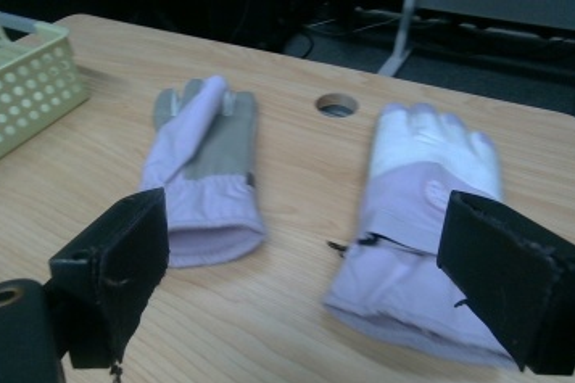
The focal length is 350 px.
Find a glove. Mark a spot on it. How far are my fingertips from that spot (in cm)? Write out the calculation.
Where the fingertips would meet: at (296, 213), depth: about 11.2 cm
Glove: at (202, 156), depth: about 31.7 cm
Forward = object depth - fingertip depth = 31.7 - 11.2 = 20.5 cm
Right of the fingertips: about -6.9 cm
Down from the fingertips: about -3.9 cm
Distance = sqrt(forward^2 + right^2 + down^2) = sqrt(20.5^2 + (-6.9)^2 + (-3.9)^2) = 22.0 cm
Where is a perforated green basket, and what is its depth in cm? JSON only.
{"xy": [4, 84], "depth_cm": 34.9}
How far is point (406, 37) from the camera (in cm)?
156.2
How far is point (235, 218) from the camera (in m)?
0.257
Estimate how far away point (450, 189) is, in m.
0.267
